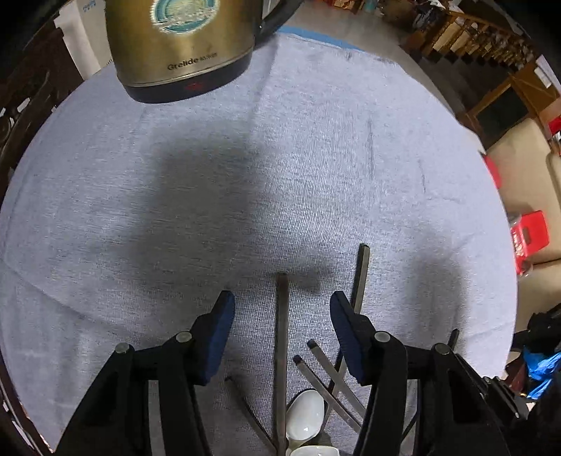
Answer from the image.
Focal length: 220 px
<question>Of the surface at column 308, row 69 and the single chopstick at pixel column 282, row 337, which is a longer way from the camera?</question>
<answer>The surface at column 308, row 69.</answer>
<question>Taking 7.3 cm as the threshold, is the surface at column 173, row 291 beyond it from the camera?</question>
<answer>Yep.</answer>
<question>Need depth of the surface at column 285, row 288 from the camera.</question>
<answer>13.3 cm.</answer>
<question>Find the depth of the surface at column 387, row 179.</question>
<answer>16.5 cm.</answer>
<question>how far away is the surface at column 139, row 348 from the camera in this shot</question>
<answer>10.8 cm.</answer>
